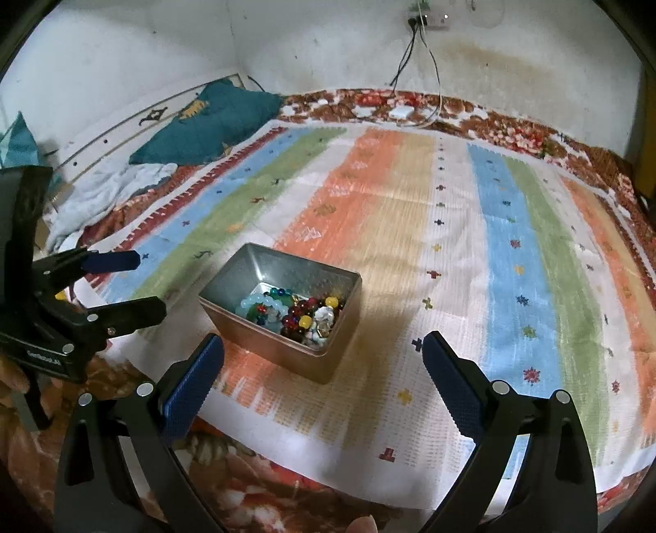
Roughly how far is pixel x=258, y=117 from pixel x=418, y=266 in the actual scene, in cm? 86.7 cm
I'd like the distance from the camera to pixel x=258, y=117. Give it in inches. 32.7 in
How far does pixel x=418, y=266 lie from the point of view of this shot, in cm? 32.4 cm
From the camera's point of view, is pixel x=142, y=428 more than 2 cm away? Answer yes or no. yes
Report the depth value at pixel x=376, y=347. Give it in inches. 9.8 in
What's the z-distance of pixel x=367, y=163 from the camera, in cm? 55.0 cm
